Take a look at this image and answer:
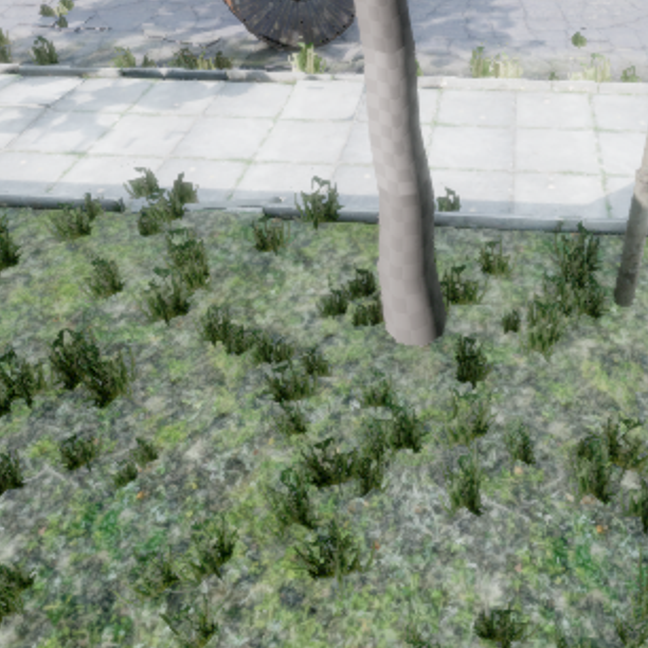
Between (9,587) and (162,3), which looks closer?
(9,587)

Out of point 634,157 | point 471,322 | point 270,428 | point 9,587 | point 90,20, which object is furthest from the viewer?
point 90,20

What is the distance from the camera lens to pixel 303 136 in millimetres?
8184

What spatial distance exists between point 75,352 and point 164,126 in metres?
4.03

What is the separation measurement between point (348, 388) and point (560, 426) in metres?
1.61

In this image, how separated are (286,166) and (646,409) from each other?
474 cm

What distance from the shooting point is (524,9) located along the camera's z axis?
34.4ft

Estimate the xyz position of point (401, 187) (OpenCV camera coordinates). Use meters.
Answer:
(0.55, -0.97, 4.64)

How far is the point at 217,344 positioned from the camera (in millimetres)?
5930

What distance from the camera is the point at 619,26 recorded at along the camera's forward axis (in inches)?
380

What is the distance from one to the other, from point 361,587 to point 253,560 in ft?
2.29

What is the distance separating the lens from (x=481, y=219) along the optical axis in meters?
6.43

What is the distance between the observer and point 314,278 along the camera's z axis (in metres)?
6.33

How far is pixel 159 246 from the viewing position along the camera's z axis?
6966 millimetres

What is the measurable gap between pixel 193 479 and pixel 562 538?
2467 mm

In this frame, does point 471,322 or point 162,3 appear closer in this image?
point 471,322

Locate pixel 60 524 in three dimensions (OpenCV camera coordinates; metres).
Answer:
(-1.59, 1.20, 5.01)

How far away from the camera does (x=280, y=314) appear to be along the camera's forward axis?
607cm

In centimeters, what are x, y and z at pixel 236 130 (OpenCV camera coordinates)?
(-104, -243, 846)

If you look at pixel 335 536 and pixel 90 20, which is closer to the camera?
pixel 335 536

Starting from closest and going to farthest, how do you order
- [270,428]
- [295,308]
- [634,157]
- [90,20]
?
[270,428] < [295,308] < [634,157] < [90,20]

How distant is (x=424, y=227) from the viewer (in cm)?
492

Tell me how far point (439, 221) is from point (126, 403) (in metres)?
3.14
